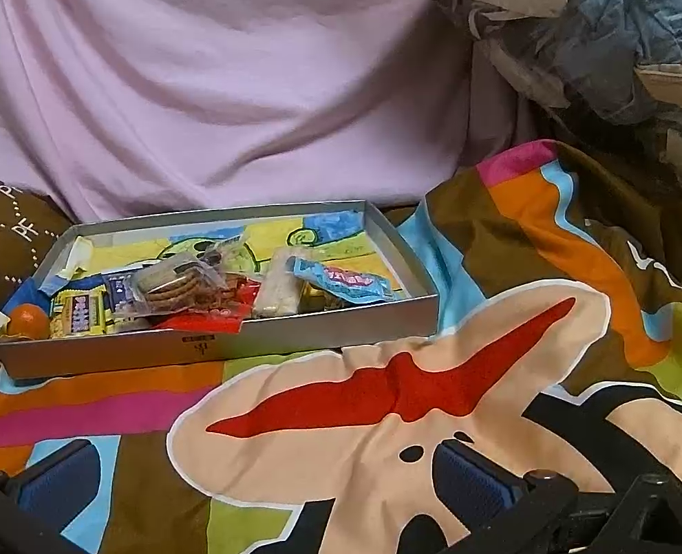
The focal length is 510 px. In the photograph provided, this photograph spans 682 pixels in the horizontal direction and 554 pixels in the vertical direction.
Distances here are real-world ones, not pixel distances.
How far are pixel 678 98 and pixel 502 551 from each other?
44.3 centimetres

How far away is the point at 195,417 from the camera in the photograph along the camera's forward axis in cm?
31.6

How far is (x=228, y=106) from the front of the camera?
0.586 metres

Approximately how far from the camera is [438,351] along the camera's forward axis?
15.38 inches

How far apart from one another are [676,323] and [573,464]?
150 millimetres

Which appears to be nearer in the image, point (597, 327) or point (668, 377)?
point (668, 377)

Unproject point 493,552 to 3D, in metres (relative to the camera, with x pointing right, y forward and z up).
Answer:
(0.023, 0.065, -0.039)

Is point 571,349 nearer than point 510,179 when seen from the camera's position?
Yes

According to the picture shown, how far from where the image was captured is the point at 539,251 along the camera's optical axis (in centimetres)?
41.4

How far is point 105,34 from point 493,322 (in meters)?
0.557

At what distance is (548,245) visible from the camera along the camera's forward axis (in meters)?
0.410

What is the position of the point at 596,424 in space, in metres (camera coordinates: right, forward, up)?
(0.142, 0.249, -0.076)

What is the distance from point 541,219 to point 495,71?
0.309m

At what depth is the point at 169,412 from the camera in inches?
12.48

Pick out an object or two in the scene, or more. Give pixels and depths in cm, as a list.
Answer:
- orange fruit (31,321): 34.3 cm
- blue-and-pink wrapper (341,280): 40.4 cm
- shallow grey tray (219,346): 36.1 cm
- yellow candy box (78,314): 40.2 cm
- bright cartoon blanket (398,396): 32.5 cm
- pale bar (279,290): 39.7 cm

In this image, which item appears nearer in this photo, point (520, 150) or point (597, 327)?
point (597, 327)

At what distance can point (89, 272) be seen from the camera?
501mm

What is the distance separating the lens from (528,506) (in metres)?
0.079
